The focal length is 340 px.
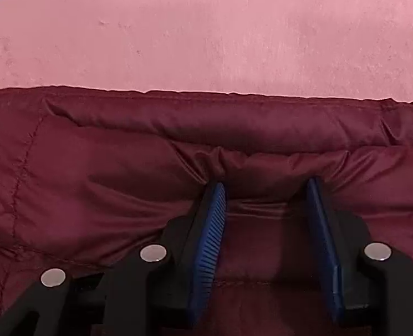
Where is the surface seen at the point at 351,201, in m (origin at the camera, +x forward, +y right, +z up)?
(0.109, 0.049, -0.013)

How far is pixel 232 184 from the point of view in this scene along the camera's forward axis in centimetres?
11.9

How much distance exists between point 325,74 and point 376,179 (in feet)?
0.292

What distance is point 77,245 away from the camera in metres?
0.113

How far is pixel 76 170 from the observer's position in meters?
0.117

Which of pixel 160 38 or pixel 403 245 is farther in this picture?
pixel 160 38

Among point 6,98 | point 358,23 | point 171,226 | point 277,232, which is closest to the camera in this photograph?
point 171,226

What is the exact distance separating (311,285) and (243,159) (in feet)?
0.167

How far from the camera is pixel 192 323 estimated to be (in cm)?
7.3

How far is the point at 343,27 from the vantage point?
18.8 centimetres

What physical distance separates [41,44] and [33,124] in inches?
4.47

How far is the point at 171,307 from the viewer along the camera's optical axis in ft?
0.234

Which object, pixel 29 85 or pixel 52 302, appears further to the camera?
pixel 29 85

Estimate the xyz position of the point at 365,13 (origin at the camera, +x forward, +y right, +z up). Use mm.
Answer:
(191, 105, 101)

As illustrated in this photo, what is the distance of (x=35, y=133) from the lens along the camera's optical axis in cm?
12.5

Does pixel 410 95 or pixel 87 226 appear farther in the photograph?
pixel 410 95

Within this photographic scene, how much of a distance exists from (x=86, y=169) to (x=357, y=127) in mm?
100

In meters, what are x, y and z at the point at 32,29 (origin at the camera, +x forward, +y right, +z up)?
(0.215, -0.134, 0.094)

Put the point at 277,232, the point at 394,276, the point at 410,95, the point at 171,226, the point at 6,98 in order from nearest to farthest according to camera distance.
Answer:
the point at 394,276 → the point at 171,226 → the point at 277,232 → the point at 6,98 → the point at 410,95

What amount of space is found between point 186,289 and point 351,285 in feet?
0.121

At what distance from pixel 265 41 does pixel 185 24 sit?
0.053 m

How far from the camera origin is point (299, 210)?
0.118 meters

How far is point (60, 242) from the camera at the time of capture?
11.4 cm
